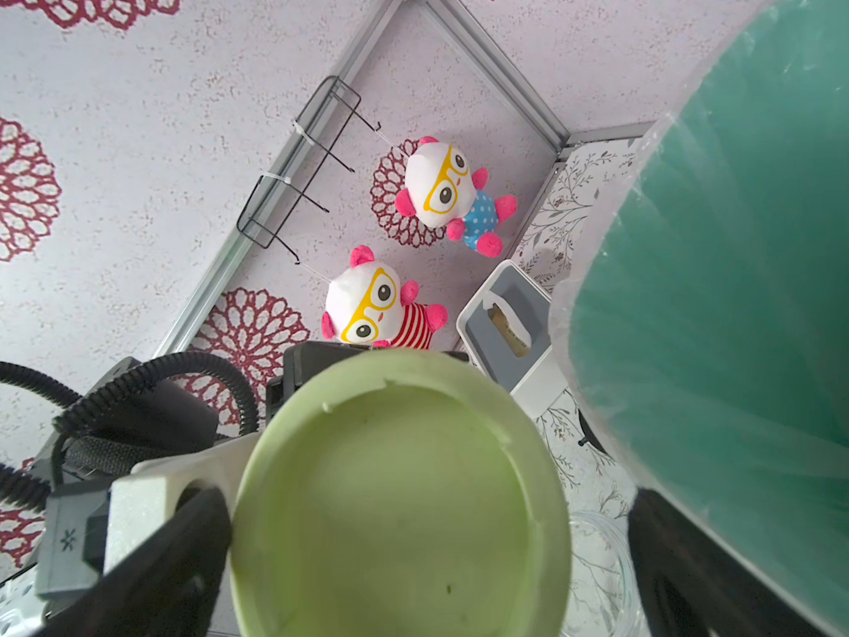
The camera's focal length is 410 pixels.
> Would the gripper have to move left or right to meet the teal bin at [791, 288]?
Right.
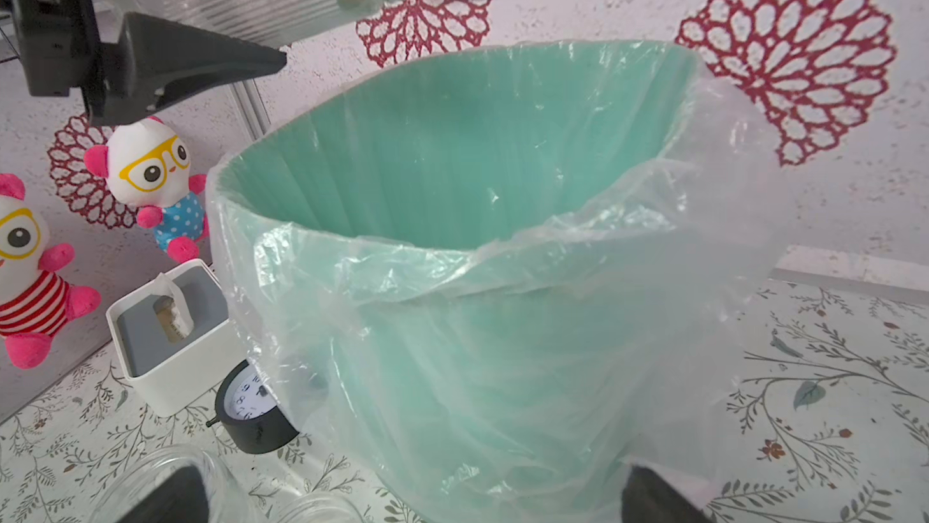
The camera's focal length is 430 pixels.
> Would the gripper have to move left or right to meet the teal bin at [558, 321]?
Right.
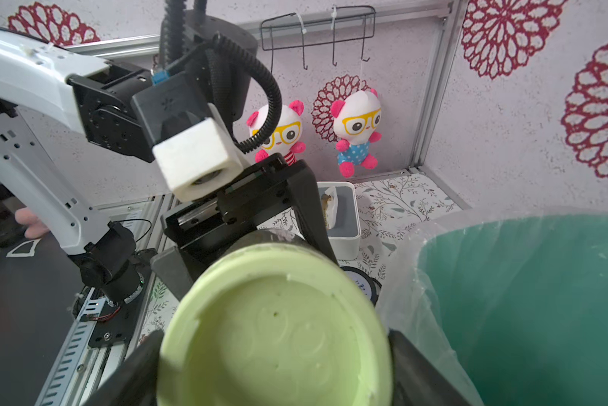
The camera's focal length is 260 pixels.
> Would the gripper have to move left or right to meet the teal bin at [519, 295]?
Right.
